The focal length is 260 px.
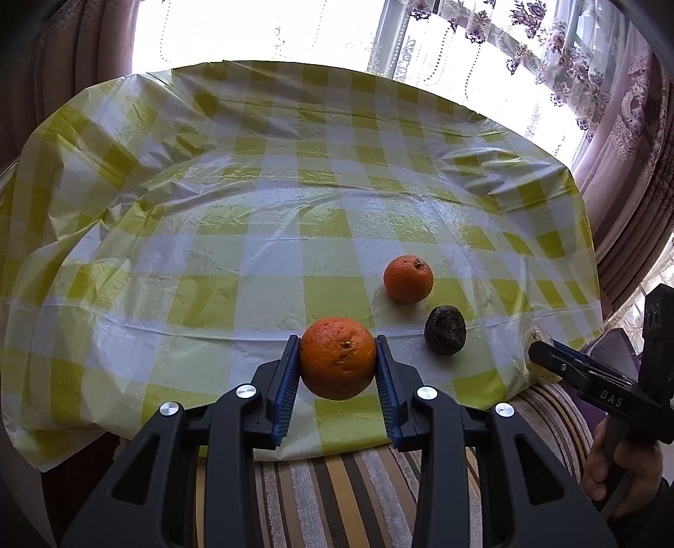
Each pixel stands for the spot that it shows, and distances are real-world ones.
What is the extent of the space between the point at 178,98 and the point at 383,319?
519 millimetres

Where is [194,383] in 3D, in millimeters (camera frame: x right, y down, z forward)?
(-95, 68, 142)

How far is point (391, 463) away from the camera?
0.133m

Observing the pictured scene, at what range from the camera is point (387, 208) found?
0.342 meters

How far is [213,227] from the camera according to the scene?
25.4cm

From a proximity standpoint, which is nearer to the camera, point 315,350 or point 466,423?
point 466,423

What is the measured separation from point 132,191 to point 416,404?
1.334ft

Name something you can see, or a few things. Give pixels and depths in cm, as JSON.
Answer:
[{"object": "yellow-checked tablecloth", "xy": [235, 202], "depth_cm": 29.0}, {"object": "dark wrinkled fruit", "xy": [445, 329], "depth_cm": 19.6}, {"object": "orange", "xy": [337, 358], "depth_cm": 9.9}]

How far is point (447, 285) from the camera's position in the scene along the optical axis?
264 mm

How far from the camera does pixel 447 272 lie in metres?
0.278

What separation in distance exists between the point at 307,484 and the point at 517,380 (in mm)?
210

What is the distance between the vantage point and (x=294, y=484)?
0.119m

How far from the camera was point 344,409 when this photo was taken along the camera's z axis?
0.532 ft

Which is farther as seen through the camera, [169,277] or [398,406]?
[169,277]

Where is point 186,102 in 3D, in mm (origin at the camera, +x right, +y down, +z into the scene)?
(-294, -343, 351)

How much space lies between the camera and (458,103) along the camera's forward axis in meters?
0.532

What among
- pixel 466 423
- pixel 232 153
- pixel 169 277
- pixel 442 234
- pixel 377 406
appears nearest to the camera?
pixel 466 423

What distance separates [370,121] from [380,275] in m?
0.415
